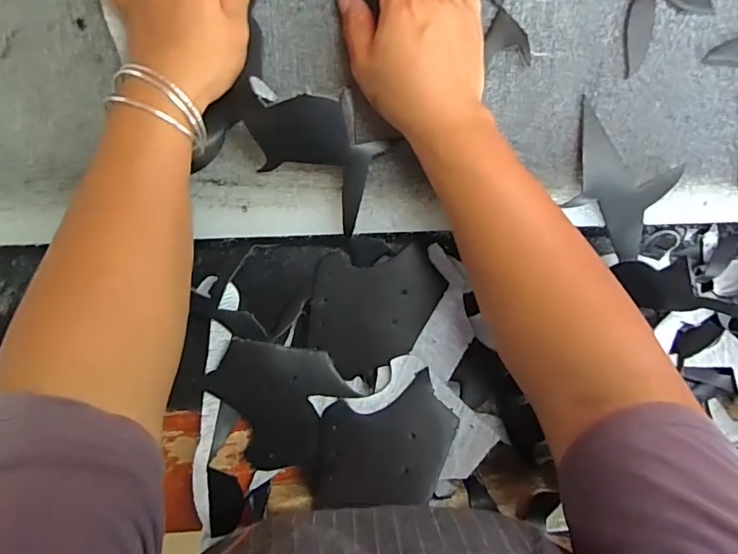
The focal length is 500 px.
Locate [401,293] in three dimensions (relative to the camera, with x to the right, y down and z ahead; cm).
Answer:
(2.7, 1.3, 40.8)

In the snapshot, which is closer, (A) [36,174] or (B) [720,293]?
(A) [36,174]

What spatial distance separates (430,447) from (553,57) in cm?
31.1

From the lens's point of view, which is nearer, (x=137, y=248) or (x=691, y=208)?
(x=137, y=248)

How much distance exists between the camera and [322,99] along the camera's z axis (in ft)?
1.075

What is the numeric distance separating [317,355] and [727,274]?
355mm

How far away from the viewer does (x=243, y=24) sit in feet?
1.080

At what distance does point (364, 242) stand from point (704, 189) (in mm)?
268

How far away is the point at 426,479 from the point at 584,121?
29.6 cm

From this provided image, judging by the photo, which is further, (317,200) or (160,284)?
(317,200)

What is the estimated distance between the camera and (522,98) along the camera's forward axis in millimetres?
373

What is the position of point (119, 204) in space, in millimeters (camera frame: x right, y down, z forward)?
(-144, -42, 288)

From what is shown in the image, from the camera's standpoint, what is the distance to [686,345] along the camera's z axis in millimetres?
411

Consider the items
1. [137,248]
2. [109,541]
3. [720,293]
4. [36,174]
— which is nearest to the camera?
[109,541]

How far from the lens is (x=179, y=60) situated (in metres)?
0.301

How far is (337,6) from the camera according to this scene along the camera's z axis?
1.170ft

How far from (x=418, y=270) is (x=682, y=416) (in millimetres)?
205

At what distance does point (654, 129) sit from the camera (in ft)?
1.242

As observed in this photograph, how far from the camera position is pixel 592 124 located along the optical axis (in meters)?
0.374

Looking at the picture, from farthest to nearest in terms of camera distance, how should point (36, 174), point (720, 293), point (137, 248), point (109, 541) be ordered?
1. point (720, 293)
2. point (36, 174)
3. point (137, 248)
4. point (109, 541)

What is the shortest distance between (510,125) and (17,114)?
35.9 cm

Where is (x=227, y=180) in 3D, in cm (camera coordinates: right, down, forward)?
(-10.5, -7.2, 37.0)

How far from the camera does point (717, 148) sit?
1.249 ft
